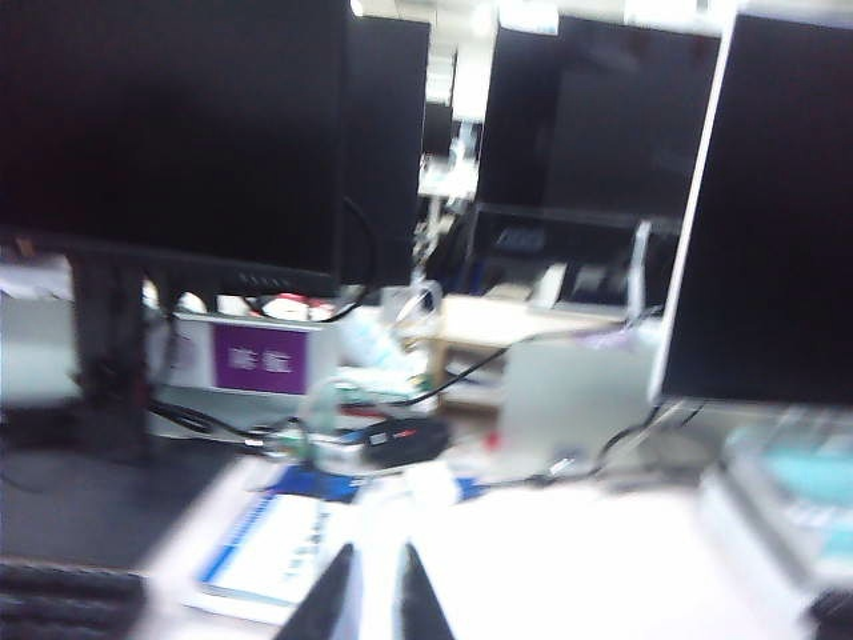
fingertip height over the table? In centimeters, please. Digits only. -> 32.2
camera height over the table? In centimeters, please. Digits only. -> 38.9
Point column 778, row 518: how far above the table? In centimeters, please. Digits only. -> 6.8
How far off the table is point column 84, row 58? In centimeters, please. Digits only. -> 40.0
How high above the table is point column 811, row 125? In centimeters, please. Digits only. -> 40.8
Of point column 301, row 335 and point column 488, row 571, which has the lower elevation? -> point column 488, row 571
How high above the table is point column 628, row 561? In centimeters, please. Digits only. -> 0.0
